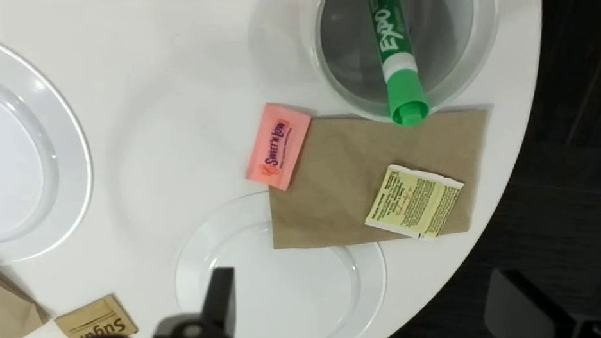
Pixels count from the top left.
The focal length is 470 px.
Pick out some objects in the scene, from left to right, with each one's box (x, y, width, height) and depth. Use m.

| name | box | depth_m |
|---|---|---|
| pink sweetener packet | [246, 103, 65, 87] | 0.351 |
| brown paper napkin | [269, 110, 218, 139] | 0.368 |
| clear plastic bowl | [312, 0, 186, 121] | 0.255 |
| yellow sweetener packet | [365, 165, 99, 74] | 0.382 |
| green marker | [369, 0, 61, 127] | 0.224 |

